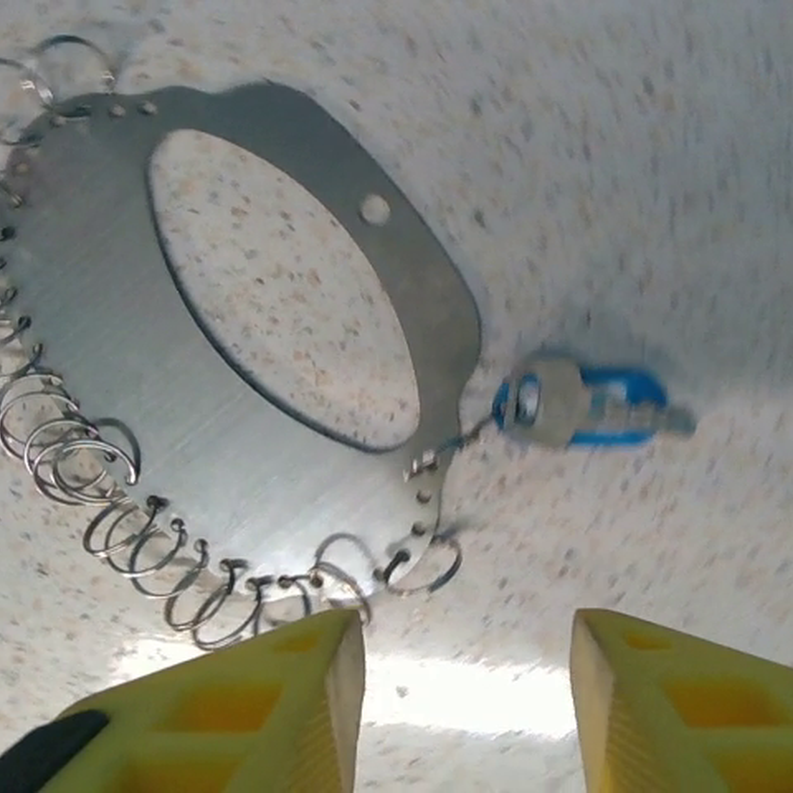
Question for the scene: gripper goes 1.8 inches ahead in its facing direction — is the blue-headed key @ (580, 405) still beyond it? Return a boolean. True
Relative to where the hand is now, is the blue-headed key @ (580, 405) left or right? right
